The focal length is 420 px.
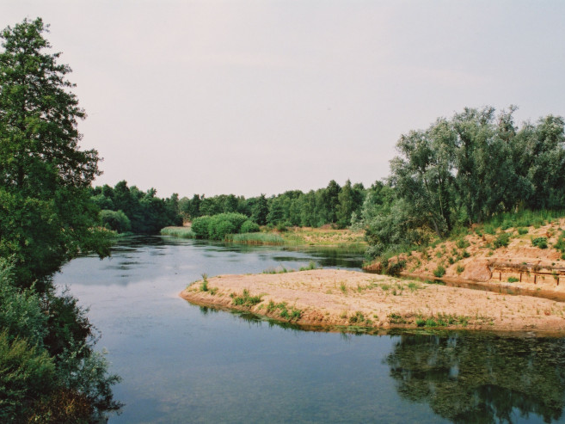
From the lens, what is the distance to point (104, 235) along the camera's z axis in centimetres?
1982

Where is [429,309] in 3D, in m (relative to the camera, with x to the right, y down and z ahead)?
(7.62, 5.03, 21.76)

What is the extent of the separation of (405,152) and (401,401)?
113 ft

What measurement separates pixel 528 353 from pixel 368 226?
33.5 meters

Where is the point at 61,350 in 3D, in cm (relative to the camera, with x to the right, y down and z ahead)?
(-793, 498, 1551)

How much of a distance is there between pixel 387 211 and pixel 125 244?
50.1m

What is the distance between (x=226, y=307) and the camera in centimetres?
2585

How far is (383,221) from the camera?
4616cm

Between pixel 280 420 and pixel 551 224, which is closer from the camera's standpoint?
pixel 280 420

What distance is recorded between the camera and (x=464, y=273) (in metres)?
36.0

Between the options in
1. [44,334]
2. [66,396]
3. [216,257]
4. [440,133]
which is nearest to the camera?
[66,396]

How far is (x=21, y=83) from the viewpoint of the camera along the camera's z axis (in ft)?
60.7

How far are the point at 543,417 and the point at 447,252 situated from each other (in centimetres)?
2966

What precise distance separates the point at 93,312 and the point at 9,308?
14.2 metres

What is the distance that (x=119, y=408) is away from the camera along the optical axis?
40.5 feet

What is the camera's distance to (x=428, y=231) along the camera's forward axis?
45328 millimetres

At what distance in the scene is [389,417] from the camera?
11.6m

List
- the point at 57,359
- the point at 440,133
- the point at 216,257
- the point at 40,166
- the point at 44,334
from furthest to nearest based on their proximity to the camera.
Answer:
the point at 216,257
the point at 440,133
the point at 40,166
the point at 57,359
the point at 44,334

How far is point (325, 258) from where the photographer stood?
5451 centimetres

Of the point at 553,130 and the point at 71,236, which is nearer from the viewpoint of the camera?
the point at 71,236

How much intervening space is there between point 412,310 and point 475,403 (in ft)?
30.1

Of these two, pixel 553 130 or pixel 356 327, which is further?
pixel 553 130

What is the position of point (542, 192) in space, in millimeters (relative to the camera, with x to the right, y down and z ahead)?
(27136, -2061, 43549)
